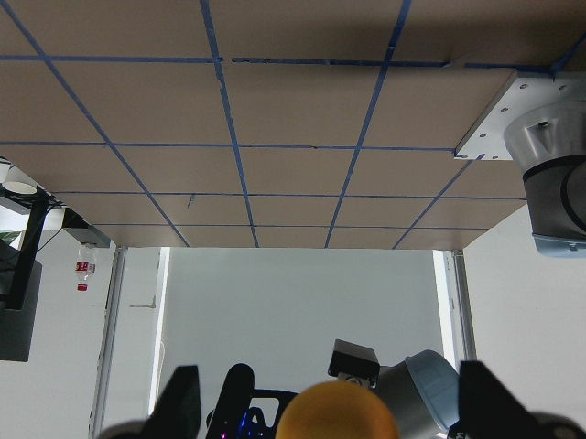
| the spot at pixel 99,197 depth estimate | 42.0 inches. |
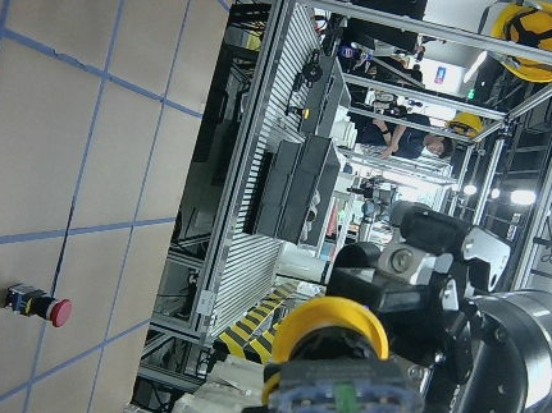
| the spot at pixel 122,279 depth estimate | 45.4 inches. |
